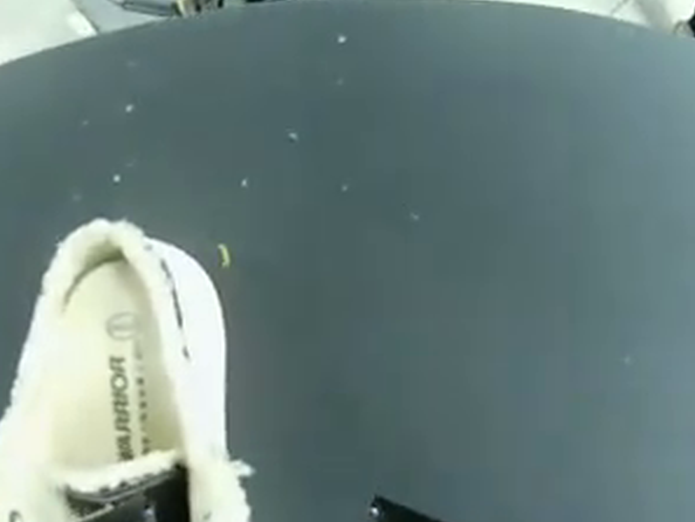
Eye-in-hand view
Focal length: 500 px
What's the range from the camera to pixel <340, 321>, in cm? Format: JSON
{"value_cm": 23.2}

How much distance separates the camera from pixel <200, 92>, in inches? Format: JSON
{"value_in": 10.0}

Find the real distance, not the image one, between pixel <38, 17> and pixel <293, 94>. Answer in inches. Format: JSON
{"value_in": 53.1}

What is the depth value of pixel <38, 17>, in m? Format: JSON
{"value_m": 1.104}

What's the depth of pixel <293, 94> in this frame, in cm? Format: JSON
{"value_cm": 25.4}

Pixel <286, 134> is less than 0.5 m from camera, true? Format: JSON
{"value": true}

